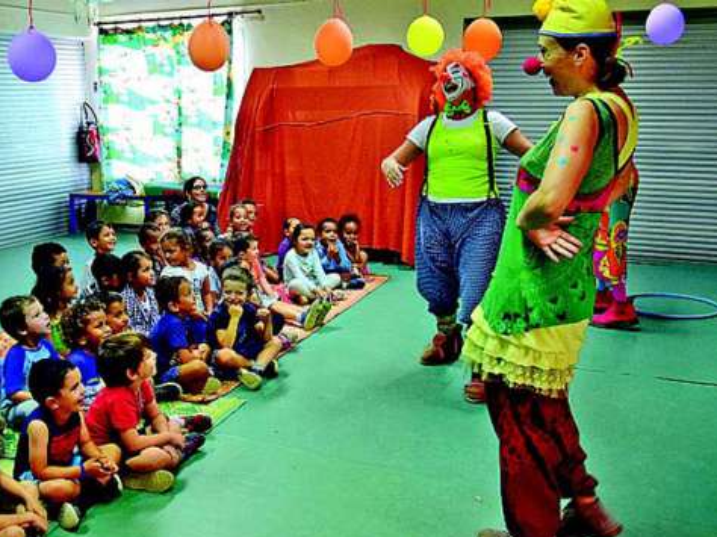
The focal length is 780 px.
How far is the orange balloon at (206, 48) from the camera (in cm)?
541.0
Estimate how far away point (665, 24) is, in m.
5.254
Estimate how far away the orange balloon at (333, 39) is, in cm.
554.7
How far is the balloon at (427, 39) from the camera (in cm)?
556.2
